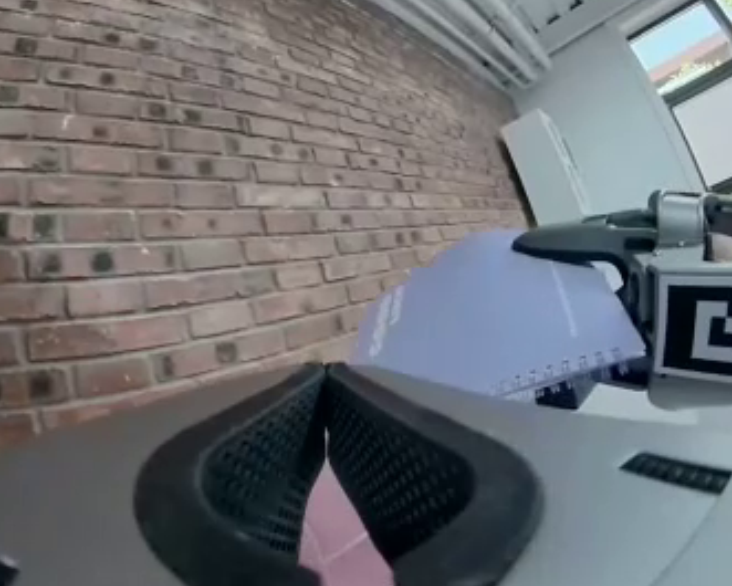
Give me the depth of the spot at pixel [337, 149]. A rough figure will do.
0.84 metres.
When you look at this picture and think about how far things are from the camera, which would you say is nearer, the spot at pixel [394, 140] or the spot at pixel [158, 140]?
The spot at pixel [158, 140].
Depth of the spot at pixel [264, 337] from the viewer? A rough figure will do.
0.61 metres.
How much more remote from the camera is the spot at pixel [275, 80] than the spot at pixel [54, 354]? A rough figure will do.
0.35 metres.
